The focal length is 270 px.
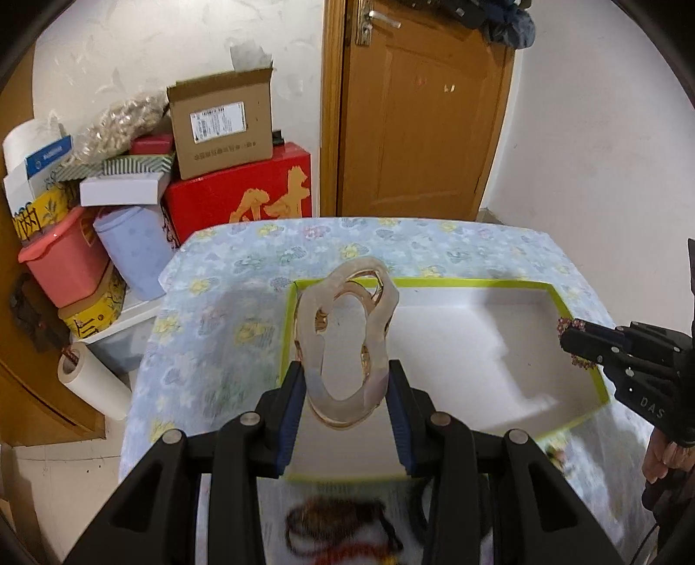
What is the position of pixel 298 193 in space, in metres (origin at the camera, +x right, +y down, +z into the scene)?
(-0.127, -0.296, 0.704)

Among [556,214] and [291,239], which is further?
[556,214]

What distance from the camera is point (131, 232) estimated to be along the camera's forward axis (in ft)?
1.453

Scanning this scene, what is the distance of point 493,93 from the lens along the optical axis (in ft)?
2.596

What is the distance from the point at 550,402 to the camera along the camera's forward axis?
17.3 centimetres

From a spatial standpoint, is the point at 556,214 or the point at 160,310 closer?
the point at 160,310

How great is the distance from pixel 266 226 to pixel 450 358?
268 mm

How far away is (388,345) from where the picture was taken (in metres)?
0.214

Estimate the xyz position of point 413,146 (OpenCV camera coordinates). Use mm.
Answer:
(263, -575, 872)

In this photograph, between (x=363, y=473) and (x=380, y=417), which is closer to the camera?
(x=363, y=473)

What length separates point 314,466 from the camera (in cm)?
14.6

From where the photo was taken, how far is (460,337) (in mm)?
222

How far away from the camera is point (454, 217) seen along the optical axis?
1268 mm

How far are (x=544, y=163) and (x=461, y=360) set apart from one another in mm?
1280

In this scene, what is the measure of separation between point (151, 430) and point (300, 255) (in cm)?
23.1

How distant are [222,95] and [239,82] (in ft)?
0.161

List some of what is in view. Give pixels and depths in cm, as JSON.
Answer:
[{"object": "blue flowered cloth", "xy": [243, 261], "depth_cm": 28.2}, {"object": "cardboard box", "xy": [221, 126], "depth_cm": 48.2}, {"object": "brown door", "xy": [421, 109], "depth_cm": 76.2}, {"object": "red box", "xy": [243, 204], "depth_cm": 64.1}]

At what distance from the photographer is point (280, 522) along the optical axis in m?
0.118
